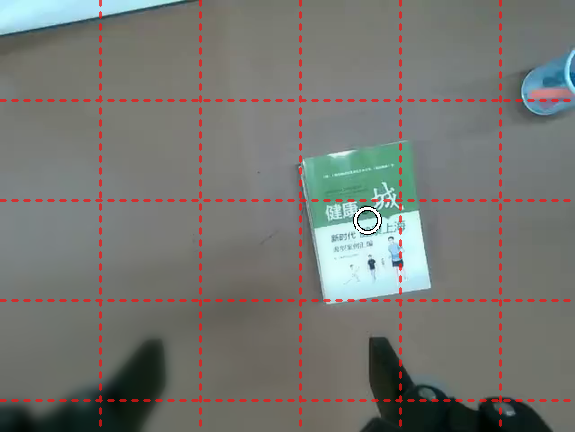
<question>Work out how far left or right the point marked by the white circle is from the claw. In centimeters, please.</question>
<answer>right: 13.5 centimeters</answer>
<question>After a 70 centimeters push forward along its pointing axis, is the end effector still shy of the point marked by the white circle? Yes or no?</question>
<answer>no</answer>
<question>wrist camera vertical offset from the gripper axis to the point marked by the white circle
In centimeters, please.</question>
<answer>up: 0.2 centimeters</answer>
